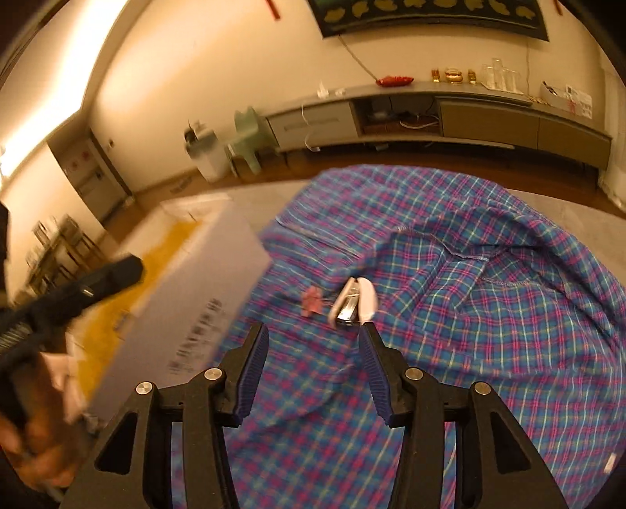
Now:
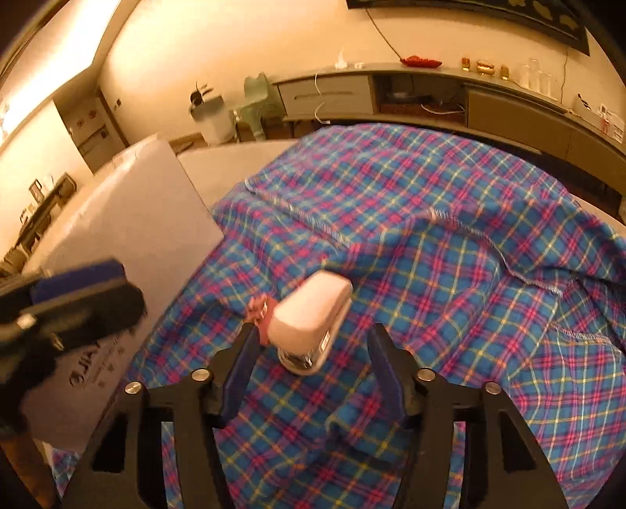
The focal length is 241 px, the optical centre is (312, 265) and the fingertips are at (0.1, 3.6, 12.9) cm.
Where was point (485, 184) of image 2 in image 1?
[434, 203]
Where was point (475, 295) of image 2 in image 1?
[428, 266]
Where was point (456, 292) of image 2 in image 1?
[419, 268]
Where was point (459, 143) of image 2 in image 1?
[421, 173]
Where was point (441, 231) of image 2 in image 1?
[405, 237]
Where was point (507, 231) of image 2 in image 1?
[445, 230]
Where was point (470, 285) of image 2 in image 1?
[426, 263]
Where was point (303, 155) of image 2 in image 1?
[314, 195]
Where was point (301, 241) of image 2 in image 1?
[326, 254]
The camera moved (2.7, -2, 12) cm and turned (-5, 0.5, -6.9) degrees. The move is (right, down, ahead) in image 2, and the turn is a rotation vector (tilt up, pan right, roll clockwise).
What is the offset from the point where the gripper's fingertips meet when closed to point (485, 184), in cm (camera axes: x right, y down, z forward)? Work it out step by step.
Match in image 1: (434, 203)
Lens distortion: too large to triangulate
Depth by eye ≈ 14.8 cm
Right of the camera ≈ 13.8 cm
Down from the camera ≈ -6.5 cm
Offset = (right, down, depth) - fingertips = (13.8, -6.5, 14.8) - (0.1, 3.6, 12.9) = (13.7, -10.1, 1.9) cm
Is that point where the fingertips would close? no
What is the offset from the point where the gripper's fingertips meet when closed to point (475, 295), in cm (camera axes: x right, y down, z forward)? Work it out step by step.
Match in image 1: (428, 266)
Lens distortion: too large to triangulate
Depth by eye ≈ 11.4 cm
Right of the camera ≈ 9.2 cm
Down from the camera ≈ 1.7 cm
Offset = (right, down, depth) - fingertips = (9.2, 1.7, 11.4) - (0.1, 3.6, 12.9) = (9.1, -1.9, -1.5) cm
Is that point where the fingertips would close? no
